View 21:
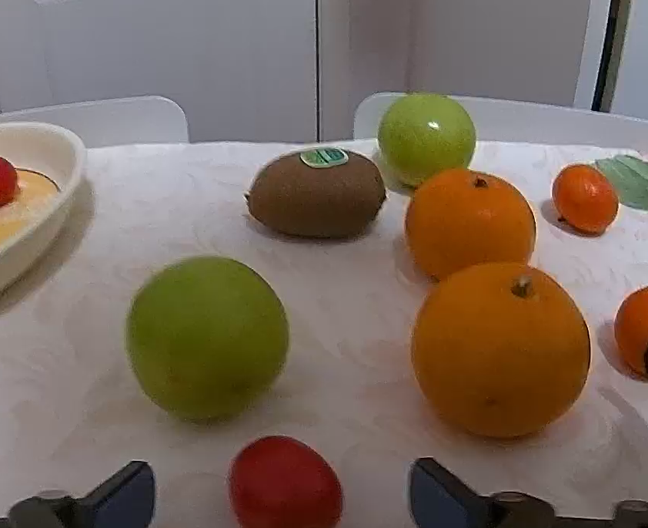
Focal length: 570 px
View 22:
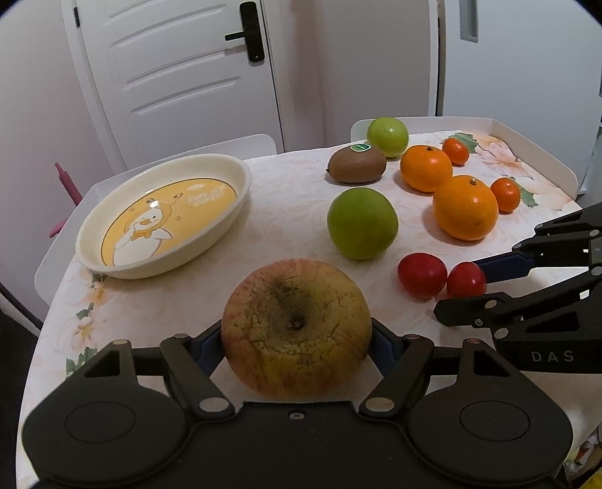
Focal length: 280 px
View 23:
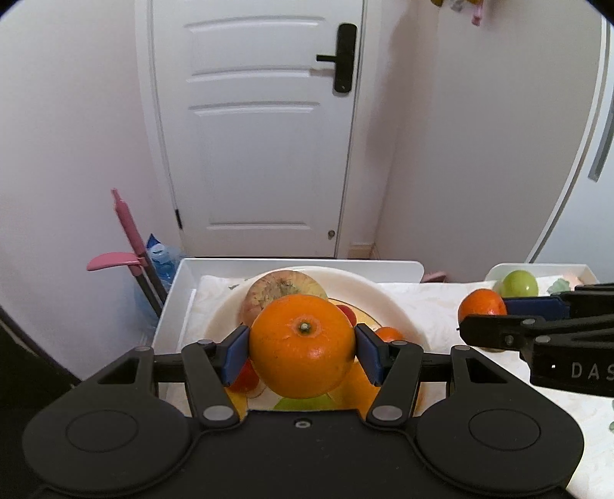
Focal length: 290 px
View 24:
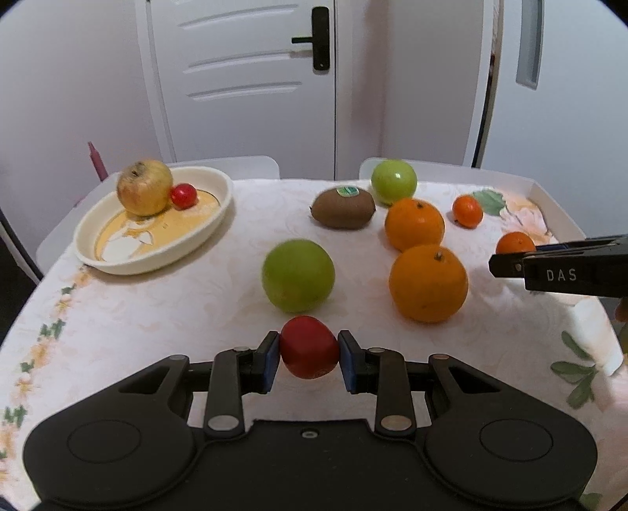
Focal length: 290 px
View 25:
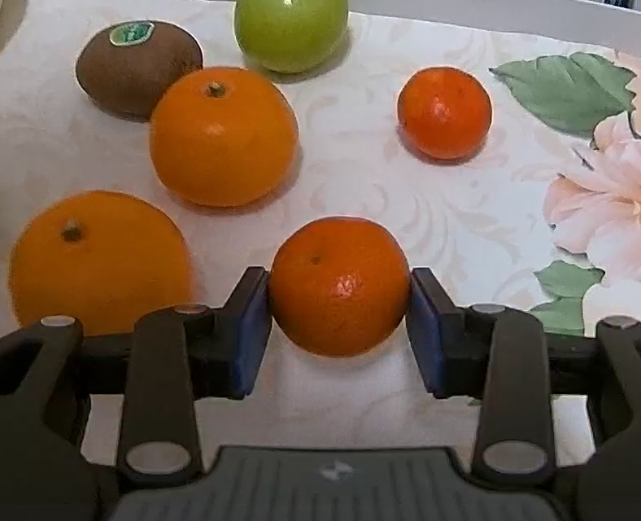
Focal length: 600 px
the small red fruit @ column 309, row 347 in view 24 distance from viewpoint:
13.3cm
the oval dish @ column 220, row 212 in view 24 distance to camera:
26.9cm
